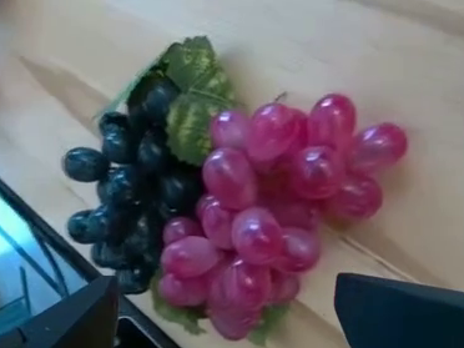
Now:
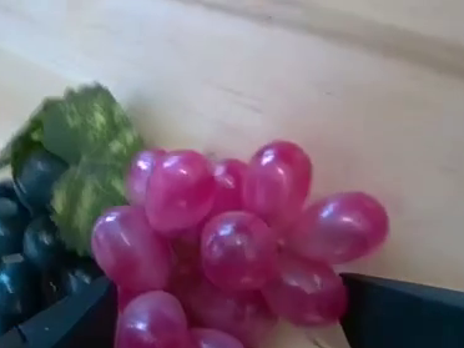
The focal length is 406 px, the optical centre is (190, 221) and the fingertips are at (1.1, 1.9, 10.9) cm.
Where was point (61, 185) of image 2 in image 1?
[175, 105]
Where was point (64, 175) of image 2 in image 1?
[177, 98]
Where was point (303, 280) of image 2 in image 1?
[354, 186]
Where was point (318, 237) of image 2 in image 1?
[361, 155]
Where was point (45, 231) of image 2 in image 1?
[154, 144]
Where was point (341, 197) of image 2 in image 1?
[376, 127]
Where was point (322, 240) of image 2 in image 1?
[363, 157]
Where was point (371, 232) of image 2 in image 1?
[395, 149]
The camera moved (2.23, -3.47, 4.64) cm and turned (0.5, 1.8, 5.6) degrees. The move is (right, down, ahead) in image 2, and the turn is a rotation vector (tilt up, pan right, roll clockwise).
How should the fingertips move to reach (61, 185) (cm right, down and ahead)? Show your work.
Match in image 1: (175, 105)
Lens distortion: small
Corrected for the turn = (175, 105) rotated by (-0.5, -1.8, -5.6) degrees = (151, 111)
Shift in x = 151 - 61 = 90 px
Pixels from centre = 151 - 190 = -39 px
Depth = (focal length * move right - pixels from centre * move ahead) / shift = (406 * 2.23 - (-39) * 4.64) / 90 = (905.38 - (-180.96)) / 90 = 1086.34 / 90 = 12.1 cm
Right of the camera = (x - centre x) * depth / focal length = (61 - 190) * 12.1 / 406 = -3.8 cm
Down from the camera = (y - centre y) * depth / focal length = (185 - 221) * 12.1 / 406 = -1.1 cm
From the fingertips = (right, down, depth) - fingertips = (-3.8, -1.1, 12.1) - (1.1, 1.9, 10.9) = (-4.9, -3.0, 1.2) cm
Is that point where the fingertips would close? no
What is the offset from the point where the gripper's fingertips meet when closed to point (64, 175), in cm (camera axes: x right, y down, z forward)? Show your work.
Match in image 1: (177, 98)
Lens distortion: small
Corrected for the turn = (177, 98) rotated by (-0.5, -1.8, -5.6) degrees = (153, 104)
Shift in x = 153 - 64 = 89 px
Pixels from centre = 153 - 190 = -37 px
Depth = (focal length * move right - pixels from centre * move ahead) / shift = (406 * 2.23 - (-37) * 4.64) / 89 = (905.38 - (-171.68)) / 89 = 1077.06 / 89 = 12.1 cm
Right of the camera = (x - centre x) * depth / focal length = (64 - 190) * 12.1 / 406 = -3.8 cm
Down from the camera = (y - centre y) * depth / focal length = (175 - 221) * 12.1 / 406 = -1.4 cm
From the fingertips = (right, down, depth) - fingertips = (-3.8, -1.4, 12.1) - (1.1, 1.9, 10.9) = (-4.9, -3.3, 1.2) cm
Is that point where the fingertips would close? no
